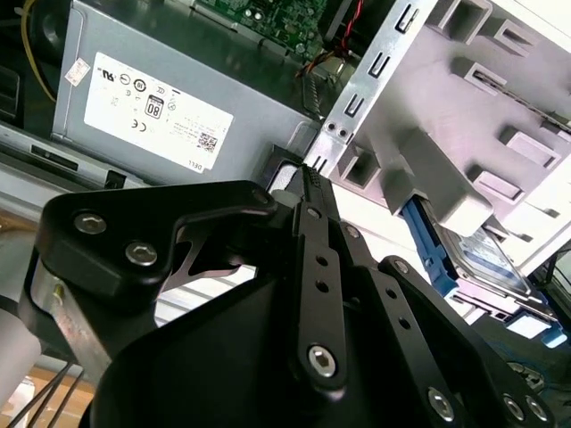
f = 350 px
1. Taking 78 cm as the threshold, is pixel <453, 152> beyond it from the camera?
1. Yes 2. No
2.
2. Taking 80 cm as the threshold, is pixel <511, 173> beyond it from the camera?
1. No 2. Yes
1.
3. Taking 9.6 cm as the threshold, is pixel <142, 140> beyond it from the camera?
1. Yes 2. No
1.
